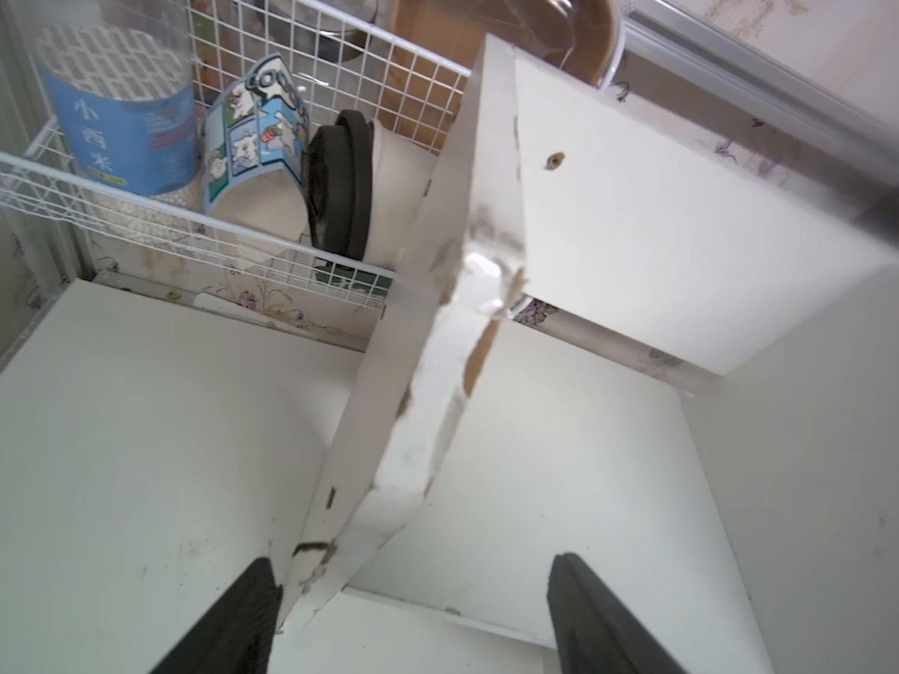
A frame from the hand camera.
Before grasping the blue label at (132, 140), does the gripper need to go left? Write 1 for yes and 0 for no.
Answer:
1
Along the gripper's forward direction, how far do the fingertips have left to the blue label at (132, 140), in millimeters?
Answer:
140mm
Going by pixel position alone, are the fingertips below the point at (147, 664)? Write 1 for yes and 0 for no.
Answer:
0
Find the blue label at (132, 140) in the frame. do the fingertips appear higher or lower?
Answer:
lower
